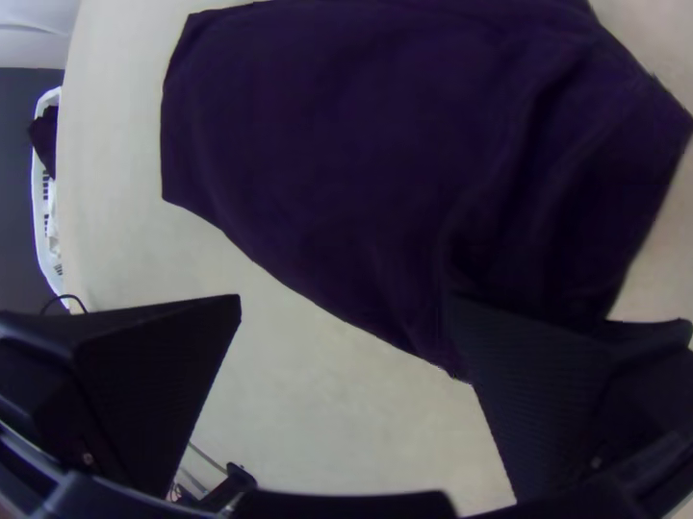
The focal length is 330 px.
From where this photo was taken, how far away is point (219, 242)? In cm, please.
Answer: 26.0 centimetres
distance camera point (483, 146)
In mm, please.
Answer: 110 millimetres
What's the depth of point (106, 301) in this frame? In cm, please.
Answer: 42.9 centimetres
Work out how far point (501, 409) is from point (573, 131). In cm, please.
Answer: 9.8 centimetres
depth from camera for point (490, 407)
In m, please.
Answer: 0.082 metres
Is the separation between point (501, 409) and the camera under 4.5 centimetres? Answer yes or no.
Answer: no
